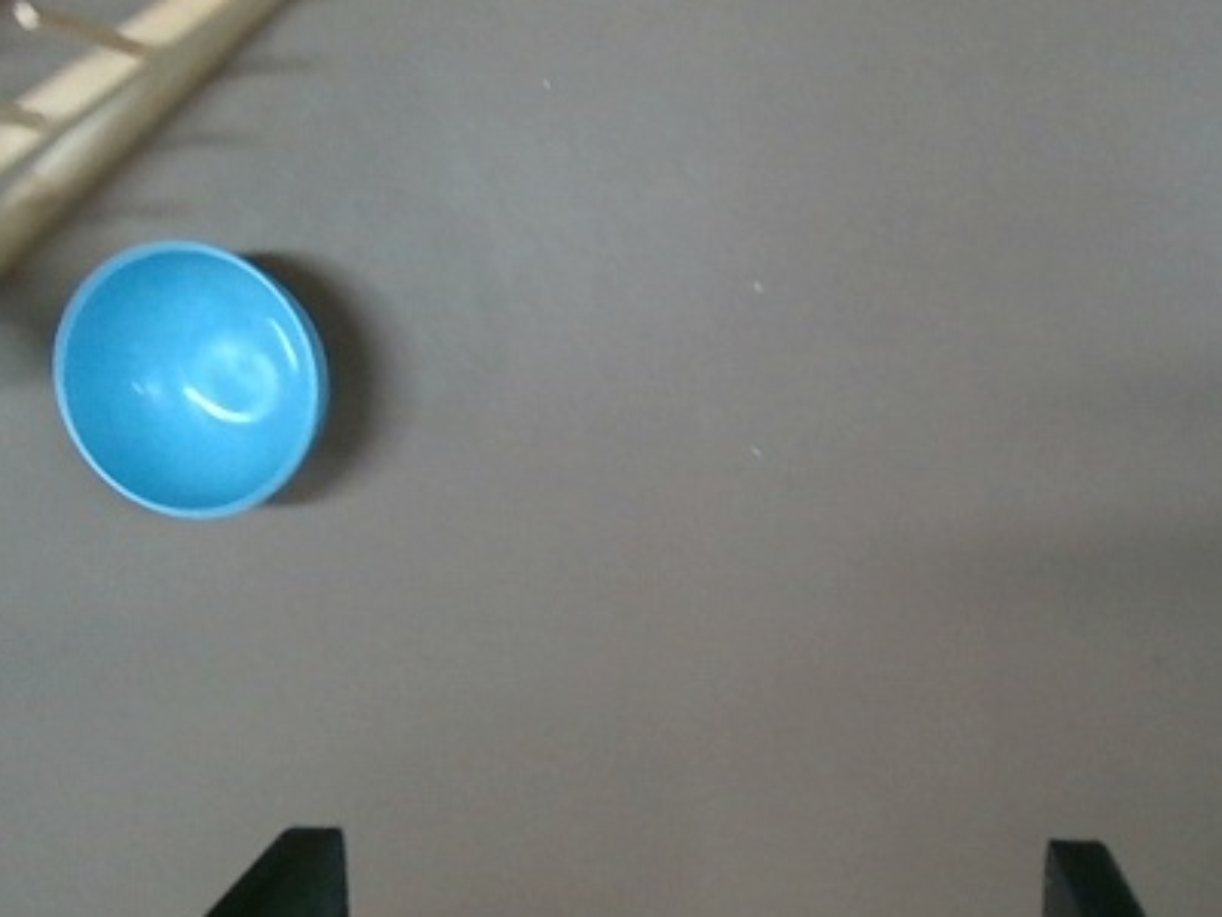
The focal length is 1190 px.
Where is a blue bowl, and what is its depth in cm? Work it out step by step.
Position in the image: (190, 374)
Edges: (88, 278), (289, 479)
Apparent size = sqrt((289 - 88)^2 + (479 - 278)^2) = 284 px
Real size: about 13.6 cm
Depth = focal length * real size / apparent size = 1190 * 13.6 / 284 = 57.0 cm
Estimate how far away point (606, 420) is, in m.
0.628
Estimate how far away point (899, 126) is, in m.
0.599
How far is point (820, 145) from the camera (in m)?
0.603
